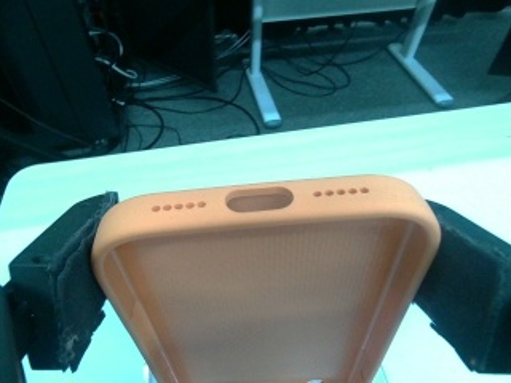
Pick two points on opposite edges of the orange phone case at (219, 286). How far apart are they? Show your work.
Actual size ≈ 7.1 cm
Opposite edges: (106, 293), (423, 274)
Size in the image = √((423 − 106)² + (293 − 274)²) = 318 px
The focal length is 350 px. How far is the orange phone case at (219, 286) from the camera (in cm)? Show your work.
Distance from the camera = focal length × actual size / size in the image = 350 × 7.1 / 318 = 7.8 cm
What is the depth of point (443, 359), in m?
0.215
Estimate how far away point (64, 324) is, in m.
0.067
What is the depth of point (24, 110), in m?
1.125
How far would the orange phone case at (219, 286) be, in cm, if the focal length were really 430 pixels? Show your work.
Distance from the camera = focal length × actual size / size in the image = 430 × 7.1 / 318 = 9.6 cm
